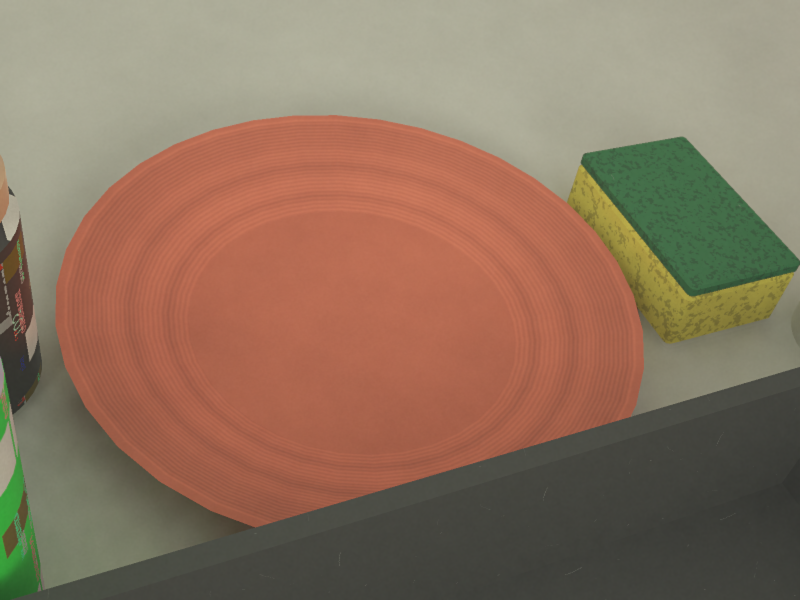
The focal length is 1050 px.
How much distance separates the camera from pixel (x=243, y=451)?
a) 61 cm
b) 39 cm
b)
Compute the depth of the plate seen at (x=338, y=313) in camera coordinates.
a) 11 cm
b) 45 cm
c) 22 cm
b)
Is the camera more than 90 cm away from pixel (x=250, y=425)?
a) Yes
b) No
b)
Say the depth of pixel (x=395, y=207).
a) 103 cm
b) 24 cm
c) 213 cm
d) 50 cm
d)
